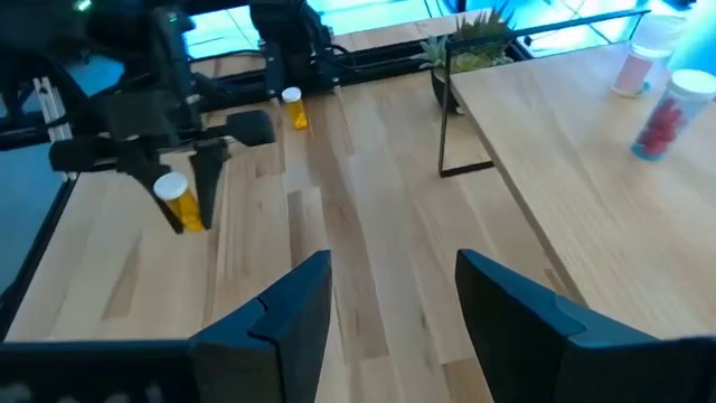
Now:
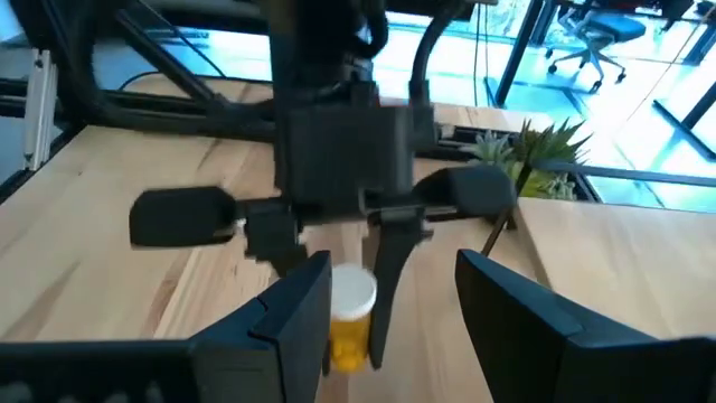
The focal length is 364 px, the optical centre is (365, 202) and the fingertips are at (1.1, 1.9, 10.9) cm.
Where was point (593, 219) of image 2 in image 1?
[510, 77]
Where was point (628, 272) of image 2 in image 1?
[538, 107]
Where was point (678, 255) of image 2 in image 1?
[576, 85]
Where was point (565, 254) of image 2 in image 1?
[492, 108]
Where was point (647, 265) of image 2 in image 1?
[551, 98]
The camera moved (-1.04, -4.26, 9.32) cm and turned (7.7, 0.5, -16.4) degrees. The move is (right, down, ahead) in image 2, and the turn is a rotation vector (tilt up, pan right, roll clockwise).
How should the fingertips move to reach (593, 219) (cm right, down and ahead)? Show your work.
Match in image 1: (510, 77)
Lens distortion: small
With the camera's turn undone = (510, 77) rotated by (-7.7, -0.5, 16.4) degrees = (524, 173)
Parallax in x = 524 - 593 = -69 px
Pixels from centre = 524 - 365 = 159 px
Depth = (focal length · move right - pixels from centre · move ahead) / parallax = (364 · (-1.04) - 159 · 9.32) / (-69) = (-378.56 - 1481.88) / (-69) = -1860.44 / (-69) = 27.0 cm
Right of the camera ≈ 17.1 cm
Down from the camera ≈ 1.3 cm
Offset = (right, down, depth) - fingertips = (17.1, 1.3, 27.0) - (1.1, 1.9, 10.9) = (16.0, -0.6, 16.1) cm
Would closing now pinch that exact spot? no
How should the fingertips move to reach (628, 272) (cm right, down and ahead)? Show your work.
Match in image 1: (538, 107)
Lens distortion: small
With the camera's turn undone = (538, 107) rotated by (-7.7, -0.5, 16.4) degrees = (544, 208)
Parallax in x = 544 - 628 = -84 px
Pixels from centre = 544 - 365 = 179 px
Depth = (focal length · move right - pixels from centre · move ahead) / parallax = (364 · (-1.04) - 179 · 9.32) / (-84) = (-378.56 - 1668.28) / (-84) = -2046.84 / (-84) = 24.4 cm
Right of the camera ≈ 17.9 cm
Down from the camera ≈ 4.8 cm
Offset = (right, down, depth) - fingertips = (17.9, 4.8, 24.4) - (1.1, 1.9, 10.9) = (16.8, 2.9, 13.5) cm
Would closing now pinch that exact spot? no
